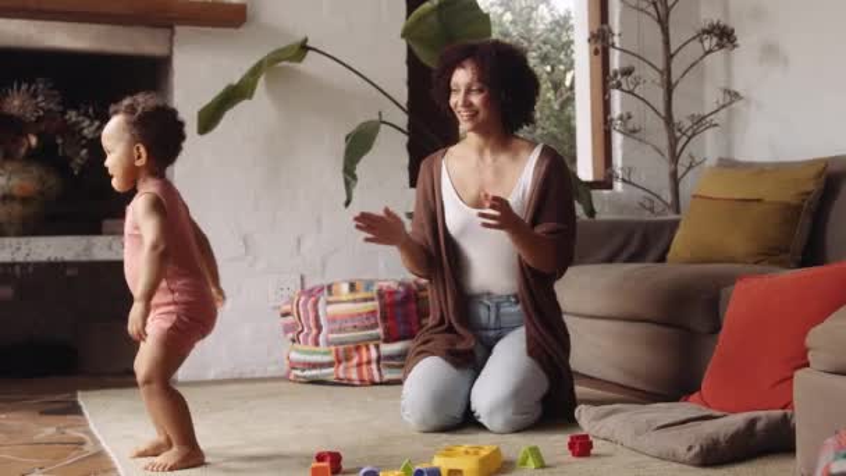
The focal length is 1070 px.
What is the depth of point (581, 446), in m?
2.237
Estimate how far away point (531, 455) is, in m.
2.160
